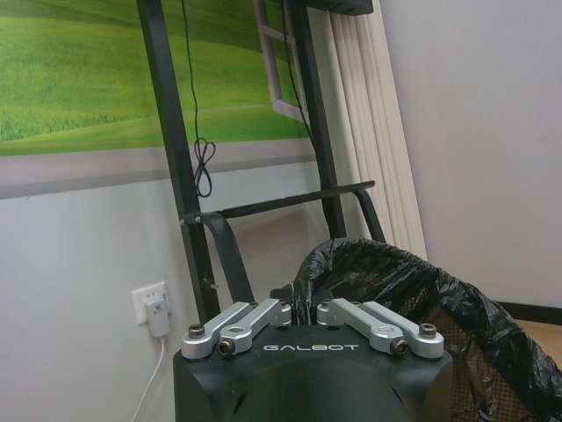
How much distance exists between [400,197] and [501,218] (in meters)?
0.356

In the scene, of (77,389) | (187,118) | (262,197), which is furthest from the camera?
(262,197)

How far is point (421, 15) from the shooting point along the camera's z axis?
129.1 centimetres

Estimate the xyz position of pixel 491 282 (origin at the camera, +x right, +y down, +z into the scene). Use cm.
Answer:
(79.5, 25.2, 130.4)

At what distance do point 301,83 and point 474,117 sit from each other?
2.081 ft

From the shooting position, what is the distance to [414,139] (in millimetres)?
1401

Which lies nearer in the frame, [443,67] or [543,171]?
[543,171]

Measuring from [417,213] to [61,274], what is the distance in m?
1.230

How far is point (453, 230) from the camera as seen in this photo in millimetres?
1367

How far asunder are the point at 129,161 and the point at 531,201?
4.156 ft

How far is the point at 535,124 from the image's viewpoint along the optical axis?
111.6 centimetres

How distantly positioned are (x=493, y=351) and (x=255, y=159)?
905 mm

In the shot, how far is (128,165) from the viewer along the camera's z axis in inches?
33.29

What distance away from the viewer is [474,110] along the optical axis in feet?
4.042

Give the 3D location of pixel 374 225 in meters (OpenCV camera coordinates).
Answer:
(0.279, 0.028, 1.044)

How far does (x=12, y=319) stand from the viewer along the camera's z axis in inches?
26.93

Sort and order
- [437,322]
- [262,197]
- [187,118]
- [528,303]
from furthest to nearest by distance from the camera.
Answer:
[528,303] → [262,197] → [187,118] → [437,322]

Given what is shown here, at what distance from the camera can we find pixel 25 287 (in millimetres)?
700

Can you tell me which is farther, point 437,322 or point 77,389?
point 77,389

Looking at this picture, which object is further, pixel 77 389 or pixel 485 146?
pixel 485 146

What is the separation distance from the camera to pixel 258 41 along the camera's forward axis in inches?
44.64

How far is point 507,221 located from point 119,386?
1.313 meters

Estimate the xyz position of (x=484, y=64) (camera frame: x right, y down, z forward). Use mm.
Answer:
(700, -524, 1186)
